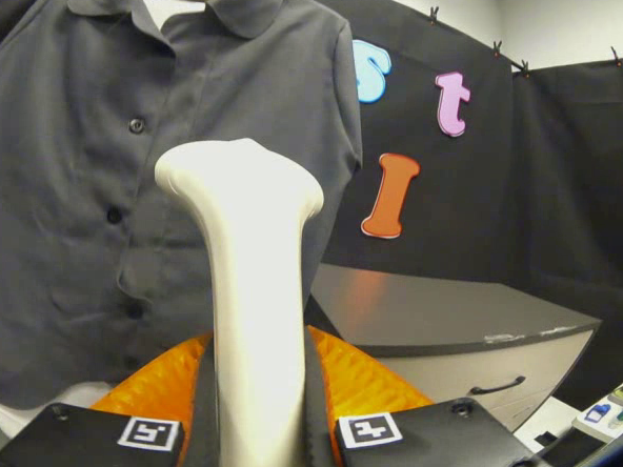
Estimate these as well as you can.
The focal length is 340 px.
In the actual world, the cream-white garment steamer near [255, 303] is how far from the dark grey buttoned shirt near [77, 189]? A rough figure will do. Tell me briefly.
About 0.26 meters apart.
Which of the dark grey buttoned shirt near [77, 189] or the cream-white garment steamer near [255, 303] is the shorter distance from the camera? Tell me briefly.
Closer: the cream-white garment steamer
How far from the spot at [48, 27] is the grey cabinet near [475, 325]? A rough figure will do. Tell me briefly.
Around 0.69 meters, point to point.
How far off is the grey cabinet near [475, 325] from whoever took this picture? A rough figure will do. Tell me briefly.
Estimated at 0.43 meters.
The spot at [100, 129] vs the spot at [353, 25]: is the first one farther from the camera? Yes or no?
no
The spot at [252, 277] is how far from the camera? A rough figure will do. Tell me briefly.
About 0.12 meters.
